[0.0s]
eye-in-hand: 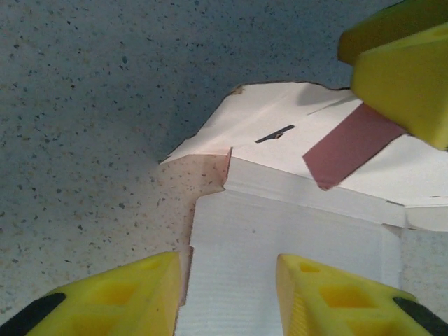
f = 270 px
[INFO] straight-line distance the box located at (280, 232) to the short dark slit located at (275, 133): 11 cm.
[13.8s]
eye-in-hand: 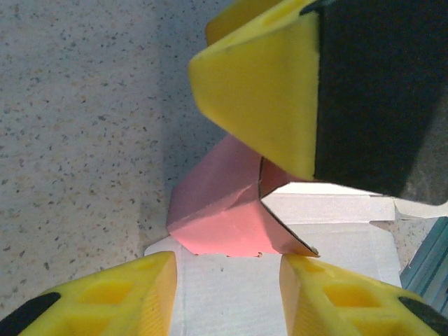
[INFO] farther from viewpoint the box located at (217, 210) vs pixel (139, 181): Pixel (139, 181).
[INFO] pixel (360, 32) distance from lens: 4 cm.
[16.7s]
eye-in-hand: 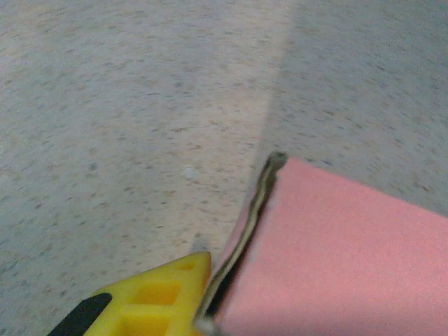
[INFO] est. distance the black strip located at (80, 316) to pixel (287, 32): 23 cm.
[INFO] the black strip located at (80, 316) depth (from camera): 6 cm.
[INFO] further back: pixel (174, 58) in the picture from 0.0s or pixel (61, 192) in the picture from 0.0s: Pixel (174, 58) in the picture from 0.0s.
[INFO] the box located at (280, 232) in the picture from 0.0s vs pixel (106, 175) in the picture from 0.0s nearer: Pixel (106, 175) in the picture from 0.0s.
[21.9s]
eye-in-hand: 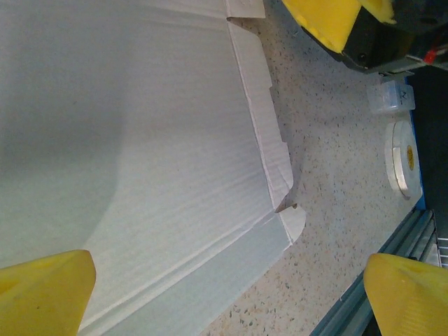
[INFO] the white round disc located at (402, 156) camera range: 40 cm.
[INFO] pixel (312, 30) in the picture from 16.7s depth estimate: 22 cm.
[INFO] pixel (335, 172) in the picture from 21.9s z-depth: 26 cm.
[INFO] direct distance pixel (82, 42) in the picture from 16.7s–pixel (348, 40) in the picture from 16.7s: 22 cm.
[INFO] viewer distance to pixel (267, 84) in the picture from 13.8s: 6 cm.
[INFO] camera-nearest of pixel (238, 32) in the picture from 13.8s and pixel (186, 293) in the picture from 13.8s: Pixel (238, 32) in the picture from 13.8s.
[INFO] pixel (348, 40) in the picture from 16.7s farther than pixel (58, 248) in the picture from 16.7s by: 5 cm.
